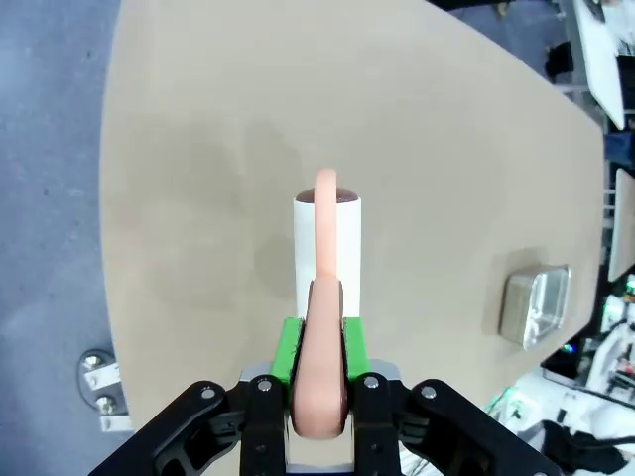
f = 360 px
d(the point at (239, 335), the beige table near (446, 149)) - 31.0 centimeters.
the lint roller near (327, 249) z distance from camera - 19.5 centimeters.
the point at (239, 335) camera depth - 29.5 centimeters.
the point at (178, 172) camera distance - 25.1 centimeters.
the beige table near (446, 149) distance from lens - 40.0 centimeters.
